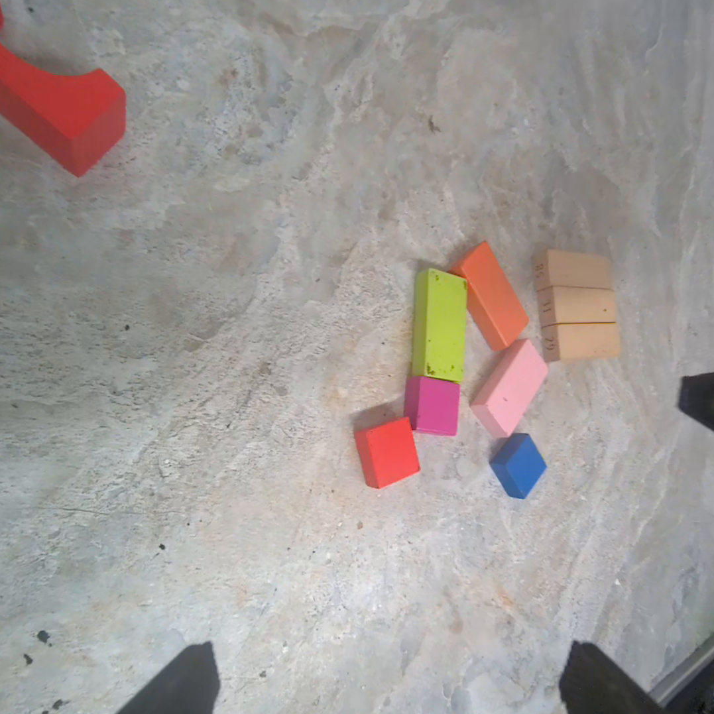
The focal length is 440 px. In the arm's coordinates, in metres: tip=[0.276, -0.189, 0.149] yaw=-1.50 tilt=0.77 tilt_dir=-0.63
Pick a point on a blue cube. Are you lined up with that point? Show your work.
Blue cube: pixel (516, 463)
Where the gripper would land, going straight down: (230, 551)
Offset right in the picture ≈ 0.176 m
Offset up in the picture ≈ 0.038 m
Picture right, in the arm's axes = (cos(yaw), sin(yaw)) = (cos(-1.50), sin(-1.50)) = (0.071, -0.997)
Picture up, in the arm's axes = (-sin(yaw), cos(yaw)) = (0.997, 0.071)
Move = offset right × picture right + offset up × picture up = 0.176 × (0.071, -0.997) + 0.038 × (0.997, 0.071) = (0.050, -0.173) m
Target = tip + move = (0.276, -0.189) + (0.050, -0.173) = (0.326, -0.362) m
Length of the move = √(0.050² + (-0.173)²) = 0.180 m
Lined up (within 0.02 m)? 0.180 ≥ 0.02, so no
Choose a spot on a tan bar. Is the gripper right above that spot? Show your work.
Tan bar: pixel (561, 267)
Where the gripper would land, going straight down: (230, 551)
Offset right in the picture ≈ 0.223 m
Offset up in the picture ≈ 0.171 m
Picture right, in the arm's axes = (cos(yaw), sin(yaw)) = (cos(-1.50), sin(-1.50)) = (0.071, -0.997)
Picture up, in the arm's axes = (-sin(yaw), cos(yaw)) = (0.997, 0.071)
Move = offset right × picture right + offset up × picture up = 0.223 × (0.071, -0.997) + 0.171 × (0.997, 0.071) = (0.186, -0.210) m
Target = tip + move = (0.276, -0.189) + (0.186, -0.210) = (0.462, -0.399) m
Length of the move = √(0.186² + (-0.210)²) = 0.281 m
Lined up (within 0.02 m)? 0.281 ≥ 0.02, so no
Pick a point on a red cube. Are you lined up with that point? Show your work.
Red cube: pixel (384, 444)
Where the gripper would land, going straight down: (230, 551)
Offset right in the picture ≈ 0.075 m
Offset up in the picture ≈ 0.048 m
Picture right, in the arm's axes = (cos(yaw), sin(yaw)) = (cos(-1.50), sin(-1.50)) = (0.071, -0.997)
Picture up, in the arm's axes = (-sin(yaw), cos(yaw)) = (0.997, 0.071)
Move = offset right × picture right + offset up × picture up = 0.075 × (0.071, -0.997) + 0.048 × (0.997, 0.071) = (0.053, -0.071) m
Target = tip + move = (0.276, -0.189) + (0.053, -0.071) = (0.329, -0.260) m
Length of the move = √(0.053² + (-0.071)²) = 0.089 m
Lined up (within 0.02 m)? 0.089 ≥ 0.02, so no
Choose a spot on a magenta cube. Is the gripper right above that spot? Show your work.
Magenta cube: pixel (433, 397)
Where the gripper would land, going straight down: (230, 551)
Offset right in the picture ≈ 0.106 m
Offset up in the picture ≈ 0.074 m
Picture right, in the arm's axes = (cos(yaw), sin(yaw)) = (cos(-1.50), sin(-1.50)) = (0.071, -0.997)
Picture up, in the arm's axes = (-sin(yaw), cos(yaw)) = (0.997, 0.071)
Move = offset right × picture right + offset up × picture up = 0.106 × (0.071, -0.997) + 0.074 × (0.997, 0.071) = (0.081, -0.100) m
Target = tip + move = (0.276, -0.189) + (0.081, -0.100) = (0.357, -0.289) m
Length of the move = √(0.081² + (-0.100)²) = 0.129 m
Lined up (within 0.02 m)? 0.129 ≥ 0.02, so no
